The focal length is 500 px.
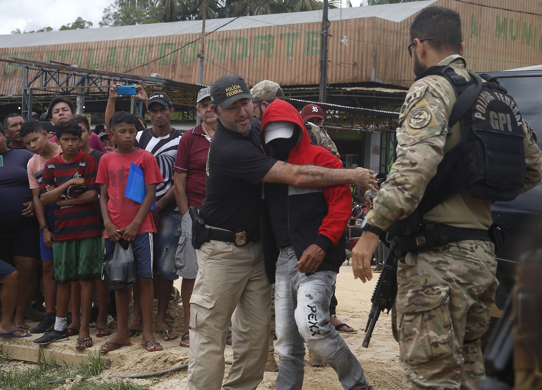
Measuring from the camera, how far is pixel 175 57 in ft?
71.2

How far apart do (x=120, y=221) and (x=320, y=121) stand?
2.23 m

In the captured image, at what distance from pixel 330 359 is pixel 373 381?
1.10 m

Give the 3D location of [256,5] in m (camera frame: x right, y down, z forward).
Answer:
(-1.01, -12.92, 34.03)

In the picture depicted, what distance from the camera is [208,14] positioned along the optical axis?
116 feet

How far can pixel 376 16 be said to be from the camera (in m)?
19.7

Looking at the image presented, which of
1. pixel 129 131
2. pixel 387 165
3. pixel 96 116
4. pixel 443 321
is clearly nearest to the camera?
pixel 443 321

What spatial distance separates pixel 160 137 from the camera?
5.17m

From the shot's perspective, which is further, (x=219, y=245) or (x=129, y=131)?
(x=129, y=131)

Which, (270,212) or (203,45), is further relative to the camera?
(203,45)

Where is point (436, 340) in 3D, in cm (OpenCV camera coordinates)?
(75, 65, 225)

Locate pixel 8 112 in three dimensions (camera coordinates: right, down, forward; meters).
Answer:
(-13.86, -4.35, 26.34)

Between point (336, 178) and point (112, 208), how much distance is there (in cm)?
253

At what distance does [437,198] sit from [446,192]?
0.17ft

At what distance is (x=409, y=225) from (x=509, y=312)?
1168 millimetres

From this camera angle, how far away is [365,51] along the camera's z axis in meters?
18.5

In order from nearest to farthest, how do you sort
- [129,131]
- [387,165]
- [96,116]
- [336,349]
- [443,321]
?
[443,321] → [336,349] → [129,131] → [387,165] → [96,116]

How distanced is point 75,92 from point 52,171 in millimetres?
17724

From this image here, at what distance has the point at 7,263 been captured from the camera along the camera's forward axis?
5.08 metres

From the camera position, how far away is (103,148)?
5801 millimetres

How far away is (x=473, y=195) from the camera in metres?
2.36

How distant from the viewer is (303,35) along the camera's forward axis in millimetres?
19516

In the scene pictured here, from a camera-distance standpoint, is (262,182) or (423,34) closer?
(423,34)
